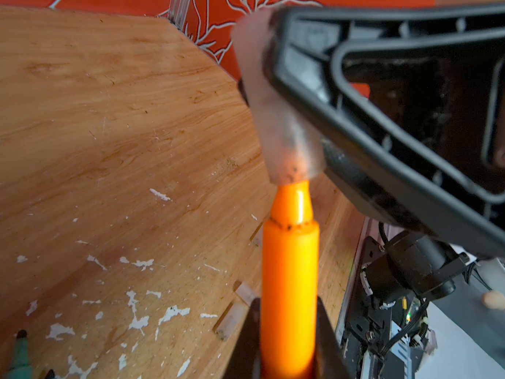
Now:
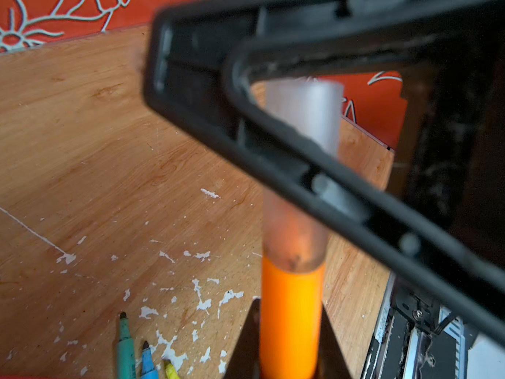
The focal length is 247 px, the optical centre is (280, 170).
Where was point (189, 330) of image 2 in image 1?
[116, 354]
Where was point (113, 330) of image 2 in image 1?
[2, 356]
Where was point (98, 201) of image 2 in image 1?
[10, 188]
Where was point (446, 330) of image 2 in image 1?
[394, 352]
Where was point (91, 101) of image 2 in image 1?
[23, 73]
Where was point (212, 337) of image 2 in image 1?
[146, 363]
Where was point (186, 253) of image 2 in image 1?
[123, 260]
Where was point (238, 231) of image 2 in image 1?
[189, 239]
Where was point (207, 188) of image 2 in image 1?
[158, 189]
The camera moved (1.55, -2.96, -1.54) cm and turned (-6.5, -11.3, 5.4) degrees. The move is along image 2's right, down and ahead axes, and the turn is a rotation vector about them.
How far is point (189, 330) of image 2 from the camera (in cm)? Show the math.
Same point in image 1: (116, 354)
Lens distortion: small, but non-square pixels can throw off triangulation
Estimated depth ≈ 27.3 cm
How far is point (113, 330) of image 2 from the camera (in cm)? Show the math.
Same point in image 1: (2, 356)
Lens distortion: small, but non-square pixels can throw off triangulation
Estimated depth ≈ 25.3 cm
